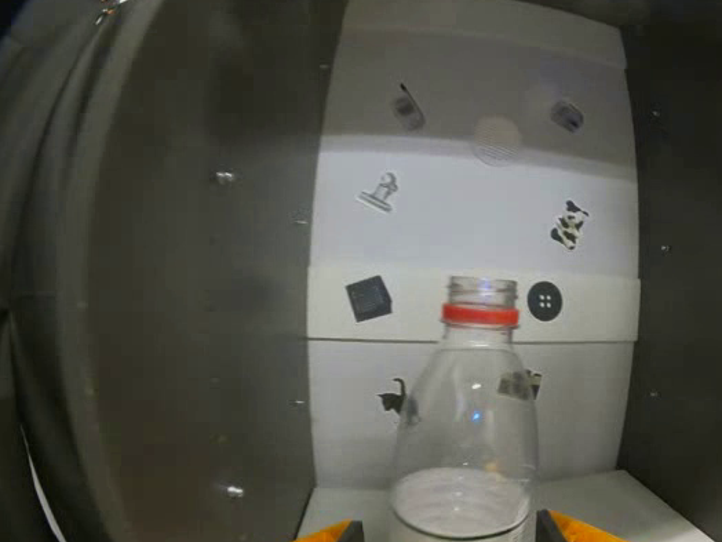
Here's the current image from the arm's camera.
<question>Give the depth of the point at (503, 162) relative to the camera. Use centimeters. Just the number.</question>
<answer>39.3</answer>
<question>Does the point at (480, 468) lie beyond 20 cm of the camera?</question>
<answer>nope</answer>
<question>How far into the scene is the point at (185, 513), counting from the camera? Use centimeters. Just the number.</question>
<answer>14.0</answer>
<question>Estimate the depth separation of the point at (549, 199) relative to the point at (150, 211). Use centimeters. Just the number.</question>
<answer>24.9</answer>
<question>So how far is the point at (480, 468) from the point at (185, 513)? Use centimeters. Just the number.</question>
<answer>11.8</answer>
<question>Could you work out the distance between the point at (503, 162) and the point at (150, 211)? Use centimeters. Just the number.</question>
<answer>34.1</answer>
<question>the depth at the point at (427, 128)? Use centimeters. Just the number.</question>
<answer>39.9</answer>
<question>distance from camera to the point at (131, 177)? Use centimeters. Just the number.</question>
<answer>12.4</answer>
